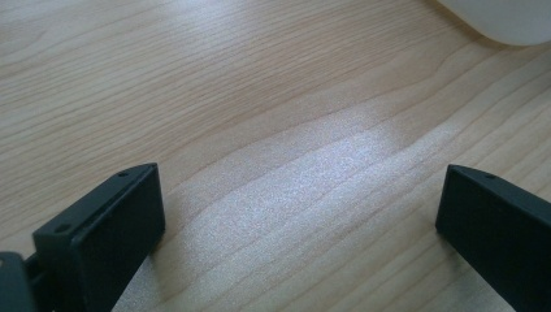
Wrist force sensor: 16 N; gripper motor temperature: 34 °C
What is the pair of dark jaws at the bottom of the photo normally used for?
gripping and holding objects
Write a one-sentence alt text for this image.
Two black gripper fingers over a light wood-grain surface, with part of a rounded whitish object in the top right corner.
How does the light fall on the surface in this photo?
A soft, pale sheen reflects off the middle of the surface, while some other areas look darker.
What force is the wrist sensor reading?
16 N
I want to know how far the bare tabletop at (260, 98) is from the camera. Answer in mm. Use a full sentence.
The camera sees the bare tabletop at (260, 98) at a depth of 121 mm.
